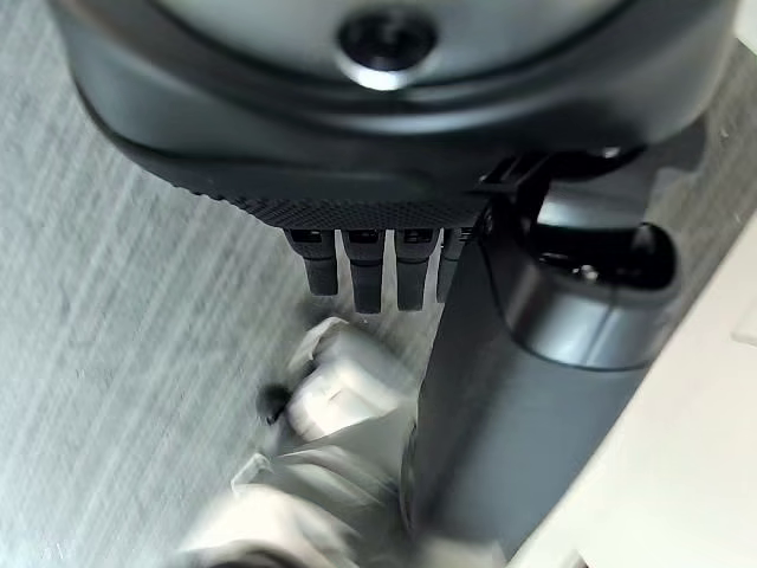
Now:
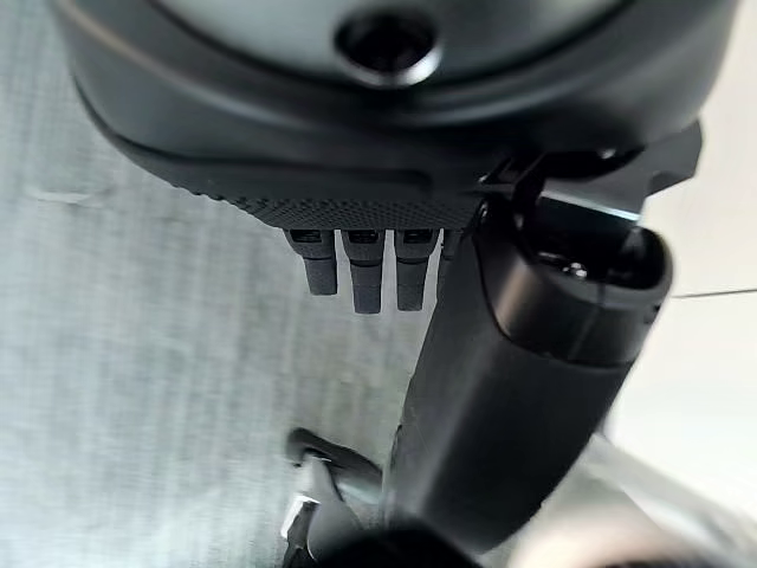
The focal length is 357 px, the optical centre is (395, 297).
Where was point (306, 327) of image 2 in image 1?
hidden
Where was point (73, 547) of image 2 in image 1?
[44, 357]
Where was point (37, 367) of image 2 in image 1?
[58, 151]
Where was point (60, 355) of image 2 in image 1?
[89, 148]
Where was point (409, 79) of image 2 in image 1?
moved
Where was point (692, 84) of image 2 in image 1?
on the gripper
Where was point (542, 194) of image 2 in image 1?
on the gripper
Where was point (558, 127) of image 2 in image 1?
on the gripper
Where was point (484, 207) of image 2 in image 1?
on the gripper
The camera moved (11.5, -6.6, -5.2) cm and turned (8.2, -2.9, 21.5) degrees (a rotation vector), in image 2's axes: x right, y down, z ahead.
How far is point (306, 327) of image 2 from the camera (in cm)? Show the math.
In image 1: hidden, so can't triangulate
Depth by eye ≈ 60.7 cm
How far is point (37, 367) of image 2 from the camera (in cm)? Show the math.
In image 1: (58, 151)
Lens distortion: small
Without the rotation = (58, 151) rotated by (-8.2, 2.9, -21.5) degrees = (79, 331)
Parallax in x = 79 − 37 = 42 px
Pixels from centre = 79 − 395 = -316 px
Depth = (focal length × move right − pixels from centre × move ahead) ÷ parallax = (357 × 11.5 − (-316) × (-5.2)) ÷ 42 = (4105.5 − 1643.2) ÷ 42 = 2462.3 ÷ 42 = 58.6 cm
